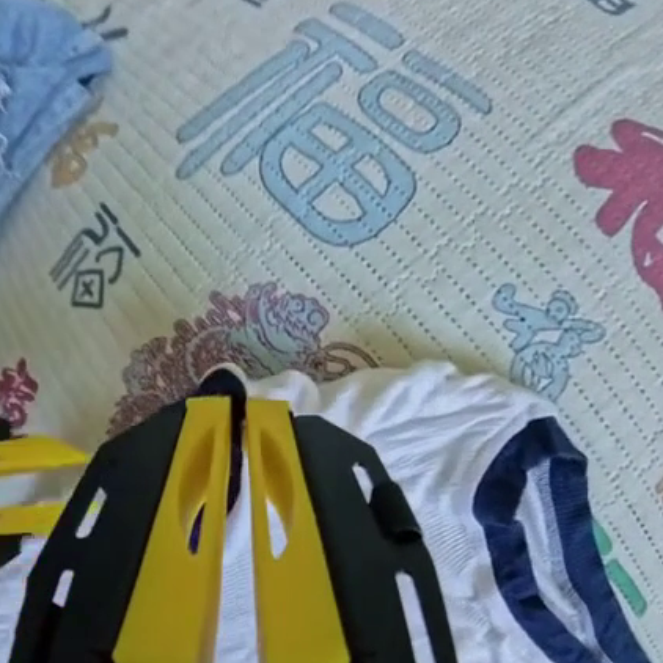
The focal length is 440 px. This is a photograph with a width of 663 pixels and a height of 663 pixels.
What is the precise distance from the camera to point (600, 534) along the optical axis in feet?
0.59

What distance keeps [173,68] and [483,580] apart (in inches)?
13.53

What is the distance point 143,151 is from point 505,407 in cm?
24.5

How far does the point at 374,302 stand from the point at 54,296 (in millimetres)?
197

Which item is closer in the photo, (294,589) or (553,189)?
(294,589)

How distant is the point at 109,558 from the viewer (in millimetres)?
61

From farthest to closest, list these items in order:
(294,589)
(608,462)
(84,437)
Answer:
(84,437) → (608,462) → (294,589)

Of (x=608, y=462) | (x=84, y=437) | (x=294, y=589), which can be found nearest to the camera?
(x=294, y=589)

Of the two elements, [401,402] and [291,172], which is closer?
[401,402]

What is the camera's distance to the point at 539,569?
17.8 cm

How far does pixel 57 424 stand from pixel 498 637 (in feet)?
0.90

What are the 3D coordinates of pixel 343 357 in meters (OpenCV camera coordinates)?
(0.006, 0.012, 0.212)

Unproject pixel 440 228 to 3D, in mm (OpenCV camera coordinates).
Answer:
(54, -51, 216)

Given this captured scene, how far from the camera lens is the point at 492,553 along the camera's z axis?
179 mm

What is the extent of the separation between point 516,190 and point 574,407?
0.351 ft

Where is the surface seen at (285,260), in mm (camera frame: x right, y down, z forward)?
(-23, -37, 224)

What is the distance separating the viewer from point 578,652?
0.528ft

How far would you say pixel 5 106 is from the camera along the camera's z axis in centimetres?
20.6

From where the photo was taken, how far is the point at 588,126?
0.703 feet

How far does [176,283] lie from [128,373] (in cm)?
5.7

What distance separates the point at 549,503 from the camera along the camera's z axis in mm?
181

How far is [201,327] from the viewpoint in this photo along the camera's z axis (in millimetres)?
224

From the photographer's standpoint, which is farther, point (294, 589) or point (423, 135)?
point (423, 135)
